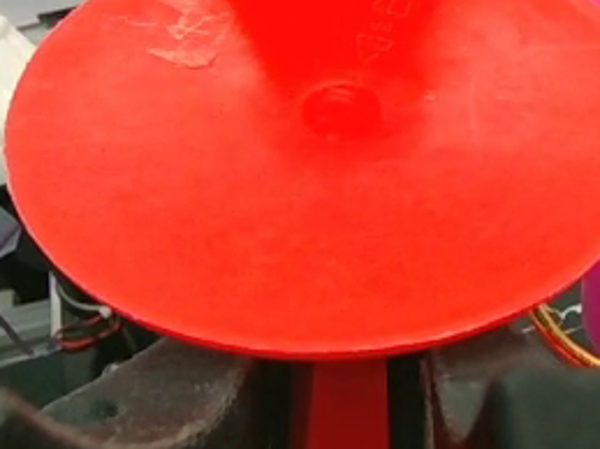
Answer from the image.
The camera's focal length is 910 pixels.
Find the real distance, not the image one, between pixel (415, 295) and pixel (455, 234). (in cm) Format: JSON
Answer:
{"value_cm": 0.9}
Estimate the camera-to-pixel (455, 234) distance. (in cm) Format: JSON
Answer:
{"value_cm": 9.1}
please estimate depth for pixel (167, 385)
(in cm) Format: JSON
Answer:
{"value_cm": 8.3}
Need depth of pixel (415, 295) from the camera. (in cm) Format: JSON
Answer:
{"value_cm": 8.6}
